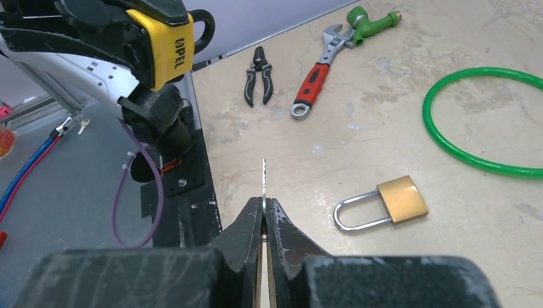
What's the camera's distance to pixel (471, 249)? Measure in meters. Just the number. 0.358
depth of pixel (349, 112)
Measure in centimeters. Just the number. 52.2
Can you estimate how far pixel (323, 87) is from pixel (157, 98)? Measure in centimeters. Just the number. 29.2
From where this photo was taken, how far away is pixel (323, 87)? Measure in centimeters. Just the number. 57.1
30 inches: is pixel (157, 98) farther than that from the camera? nope
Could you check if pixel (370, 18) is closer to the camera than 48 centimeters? nope
